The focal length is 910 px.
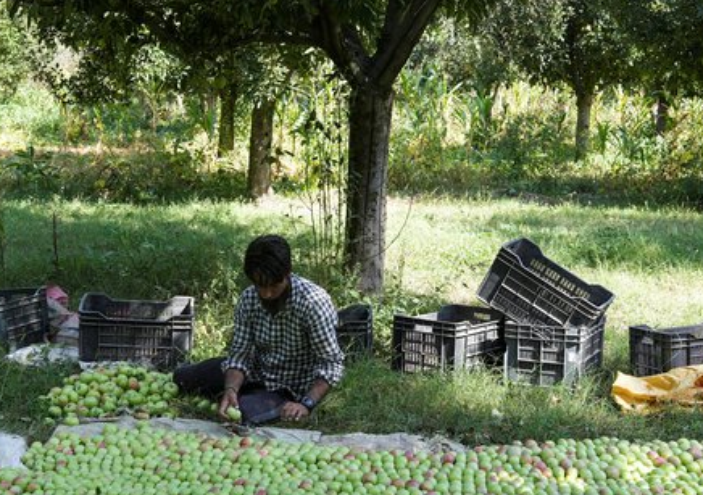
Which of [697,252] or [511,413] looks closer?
[511,413]

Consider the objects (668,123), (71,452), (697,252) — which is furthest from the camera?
(668,123)

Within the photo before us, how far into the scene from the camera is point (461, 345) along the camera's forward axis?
527cm

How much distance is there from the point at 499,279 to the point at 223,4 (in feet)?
7.38

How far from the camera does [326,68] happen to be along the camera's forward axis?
39.1ft

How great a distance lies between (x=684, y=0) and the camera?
11.5m

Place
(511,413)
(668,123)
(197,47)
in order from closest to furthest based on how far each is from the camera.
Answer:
1. (511,413)
2. (197,47)
3. (668,123)

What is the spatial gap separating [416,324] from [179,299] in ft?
5.28

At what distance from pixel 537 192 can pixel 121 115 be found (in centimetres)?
781

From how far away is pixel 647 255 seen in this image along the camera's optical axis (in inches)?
332

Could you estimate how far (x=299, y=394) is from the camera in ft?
15.4

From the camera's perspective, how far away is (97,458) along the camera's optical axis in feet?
12.8

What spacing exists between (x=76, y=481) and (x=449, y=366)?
2.35 m

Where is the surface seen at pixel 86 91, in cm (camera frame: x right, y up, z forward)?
(-368, 217, 1248)

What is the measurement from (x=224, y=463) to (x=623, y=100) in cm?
1563

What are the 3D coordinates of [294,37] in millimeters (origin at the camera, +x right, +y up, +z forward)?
(-410, 1499, 6494)

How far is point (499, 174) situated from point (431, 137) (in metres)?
1.41

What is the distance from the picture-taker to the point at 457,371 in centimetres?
519

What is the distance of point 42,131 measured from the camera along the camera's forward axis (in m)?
20.0

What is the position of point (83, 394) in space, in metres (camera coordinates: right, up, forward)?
(-1.37, -0.75, 4.62)

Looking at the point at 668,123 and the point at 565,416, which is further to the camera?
the point at 668,123

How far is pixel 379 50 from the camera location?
652cm
